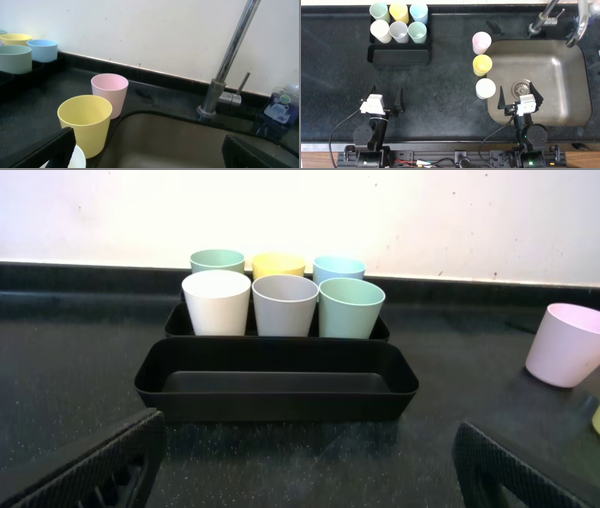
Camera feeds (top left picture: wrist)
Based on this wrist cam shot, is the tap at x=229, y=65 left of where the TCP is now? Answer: nope
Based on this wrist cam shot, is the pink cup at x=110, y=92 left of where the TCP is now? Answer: yep
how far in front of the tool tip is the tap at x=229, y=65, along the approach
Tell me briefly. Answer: Roughly 26.7 cm.
